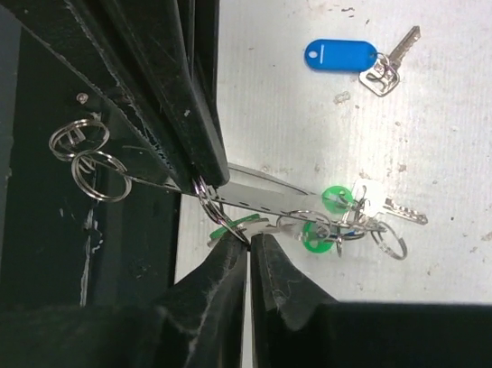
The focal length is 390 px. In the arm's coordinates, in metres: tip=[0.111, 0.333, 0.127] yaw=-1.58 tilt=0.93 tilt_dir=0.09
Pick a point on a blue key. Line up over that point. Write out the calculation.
Blue key: pixel (333, 55)
Spot straight below the gripper: (274, 230)
Gap right in the image ≈ 0.042 m
Gap up in the image ≈ 0.119 m
Image right, in the arm's axes = (cos(yaw), sin(yaw)) = (cos(-1.58), sin(-1.58)) = (-0.009, -1.000)
Image up, in the arm's axes = (-sin(yaw), cos(yaw)) = (1.000, -0.009)
Move = gap right × image right + gap up × image up = 0.042 × (-0.009, -1.000) + 0.119 × (1.000, -0.009) = (0.119, -0.043) m
Target = tip + move = (0.111, 0.333) + (0.119, -0.043) = (0.230, 0.290) m
Distance to move = √(0.119² + (-0.043)²) = 0.127 m
Lined up to begin with (within 0.02 m)? 0.127 ≥ 0.02, so no
